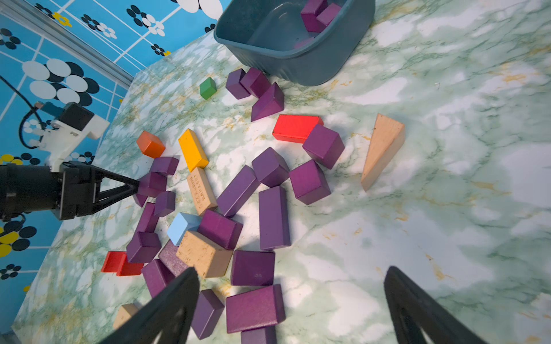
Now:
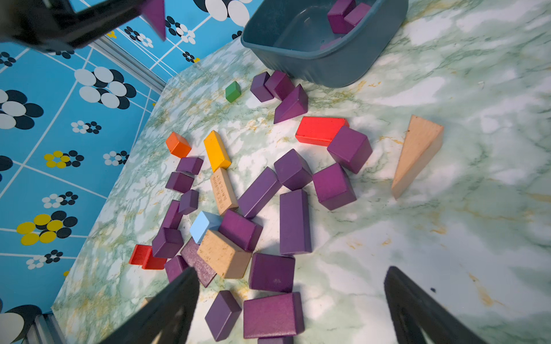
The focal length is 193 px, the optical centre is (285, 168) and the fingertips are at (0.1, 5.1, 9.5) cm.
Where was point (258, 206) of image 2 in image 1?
[237, 204]
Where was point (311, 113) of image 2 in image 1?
[287, 110]
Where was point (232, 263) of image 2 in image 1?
[213, 262]
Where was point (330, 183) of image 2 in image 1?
[306, 179]
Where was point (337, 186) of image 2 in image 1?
[312, 181]
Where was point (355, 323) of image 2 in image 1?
[331, 306]
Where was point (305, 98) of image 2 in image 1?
[281, 96]
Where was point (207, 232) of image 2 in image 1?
[185, 233]
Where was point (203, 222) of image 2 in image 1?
[181, 223]
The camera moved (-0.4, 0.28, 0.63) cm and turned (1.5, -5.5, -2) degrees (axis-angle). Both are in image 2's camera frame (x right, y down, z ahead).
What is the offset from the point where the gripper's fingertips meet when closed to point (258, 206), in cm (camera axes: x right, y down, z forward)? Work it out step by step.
Same point in image 1: (237, 204)
Lens distortion: small
Corrected for the turn = (237, 204) rotated by (-1.5, 5.5, 2) degrees = (255, 207)
Parallax in x = 255 − 258 = -3 px, too small to triangulate
Depth ≈ 23.7 cm
Right of the camera ≈ -3.4 cm
Down from the camera ≈ 4.4 cm
Offset = (right, down, depth) − fingertips = (-3.4, 4.4, 23.7) − (0.1, 5.1, 9.5) = (-3.5, -0.7, 14.2) cm
Between the fingers? no
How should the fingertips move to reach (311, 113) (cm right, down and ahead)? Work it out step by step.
Same point in image 1: (287, 110)
Lens distortion: small
Corrected for the turn = (287, 110) rotated by (-1.5, 5.5, 2) degrees = (307, 116)
Parallax in x = 307 − 311 = -4 px, too small to triangulate
Depth ≈ 26.5 cm
Right of the camera ≈ 3.4 cm
Down from the camera ≈ -7.1 cm
Offset = (right, down, depth) − fingertips = (3.4, -7.1, 26.5) − (0.1, 5.1, 9.5) = (3.3, -12.2, 17.0) cm
Between the fingers? no
